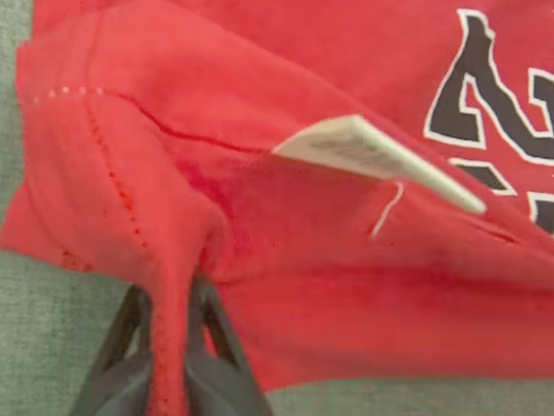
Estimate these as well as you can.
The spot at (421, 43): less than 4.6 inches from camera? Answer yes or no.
no
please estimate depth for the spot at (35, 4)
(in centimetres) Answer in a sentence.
In this image, the depth of the spot at (35, 4) is roughly 12.1 centimetres.
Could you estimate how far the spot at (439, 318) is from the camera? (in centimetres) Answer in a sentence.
The spot at (439, 318) lies at roughly 15.4 centimetres from the camera.
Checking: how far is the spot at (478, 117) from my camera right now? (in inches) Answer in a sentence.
The spot at (478, 117) is at a depth of 7.4 inches.
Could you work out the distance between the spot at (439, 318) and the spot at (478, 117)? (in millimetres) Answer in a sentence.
The distance of the spot at (439, 318) from the spot at (478, 117) is about 71 millimetres.
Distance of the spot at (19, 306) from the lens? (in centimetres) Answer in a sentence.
The spot at (19, 306) is at a depth of 9.7 centimetres.
